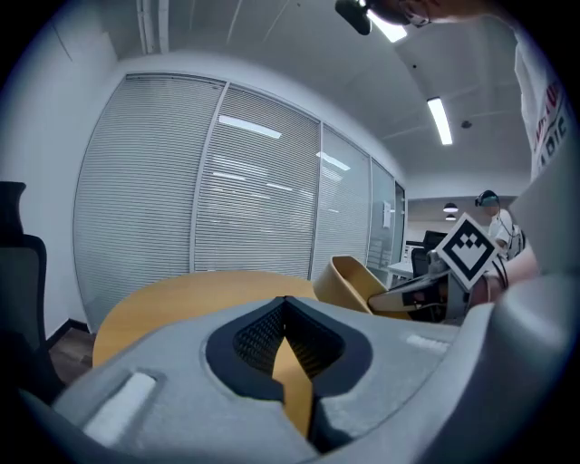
The nearer to the camera, of the spot at x=415, y=208 and the spot at x=355, y=179, is the spot at x=355, y=179.
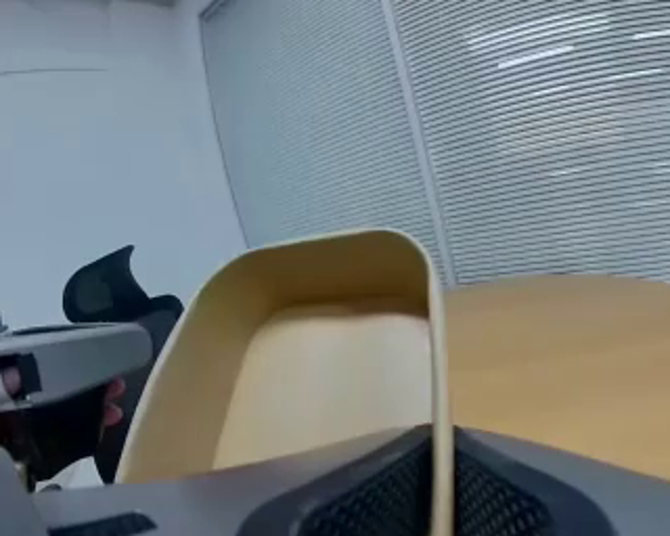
The nearer to the camera, of the spot at x=627, y=430 and the spot at x=275, y=220, is the spot at x=627, y=430.
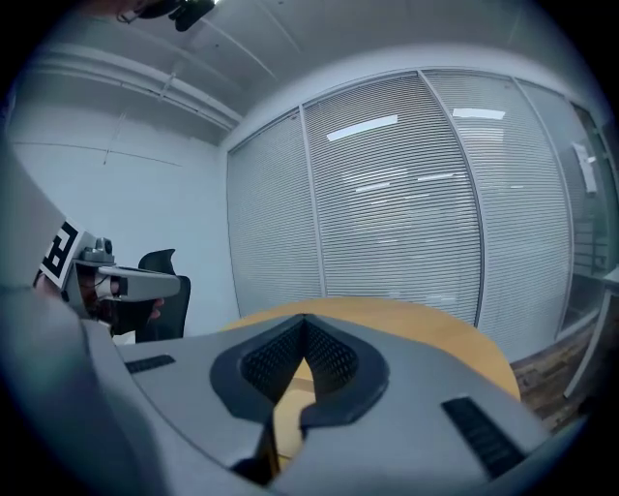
The nearer to the camera, of the spot at x=388, y=201 and the spot at x=243, y=203, is the spot at x=388, y=201.
